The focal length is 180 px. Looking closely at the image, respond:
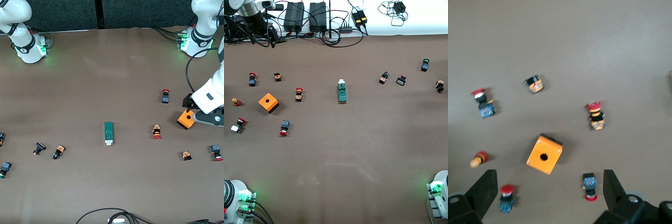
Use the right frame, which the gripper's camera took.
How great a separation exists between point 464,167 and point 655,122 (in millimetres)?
594

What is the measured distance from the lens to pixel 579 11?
0.476m

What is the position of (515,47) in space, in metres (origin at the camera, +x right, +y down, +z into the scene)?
(-0.123, -0.177, 0.499)

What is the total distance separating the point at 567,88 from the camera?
511 mm

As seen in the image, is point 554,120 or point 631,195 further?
point 554,120

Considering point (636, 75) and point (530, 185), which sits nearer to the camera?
point (636, 75)

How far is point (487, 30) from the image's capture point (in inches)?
19.46

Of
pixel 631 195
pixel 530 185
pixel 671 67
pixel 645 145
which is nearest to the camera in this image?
pixel 631 195

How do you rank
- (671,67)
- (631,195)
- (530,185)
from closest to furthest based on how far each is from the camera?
(631,195) → (671,67) → (530,185)

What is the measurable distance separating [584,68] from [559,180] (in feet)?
1.137

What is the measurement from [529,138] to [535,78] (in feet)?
0.593

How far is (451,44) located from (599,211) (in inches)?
26.22

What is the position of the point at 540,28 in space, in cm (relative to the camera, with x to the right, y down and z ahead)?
(-5.2, -22.5, 48.7)

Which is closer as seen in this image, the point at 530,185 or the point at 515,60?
the point at 515,60

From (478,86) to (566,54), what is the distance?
0.265 m

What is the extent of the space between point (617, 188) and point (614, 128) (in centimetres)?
42.5

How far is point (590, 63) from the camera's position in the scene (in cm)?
49.7

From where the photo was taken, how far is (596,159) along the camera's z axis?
1.784 feet

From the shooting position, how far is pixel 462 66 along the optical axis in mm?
513

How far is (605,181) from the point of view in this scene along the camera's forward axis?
0.143 m

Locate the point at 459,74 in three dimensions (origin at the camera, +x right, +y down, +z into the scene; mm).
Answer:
(-284, -106, 518)

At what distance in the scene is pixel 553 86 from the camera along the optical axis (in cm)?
51.2

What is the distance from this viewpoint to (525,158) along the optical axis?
553 mm
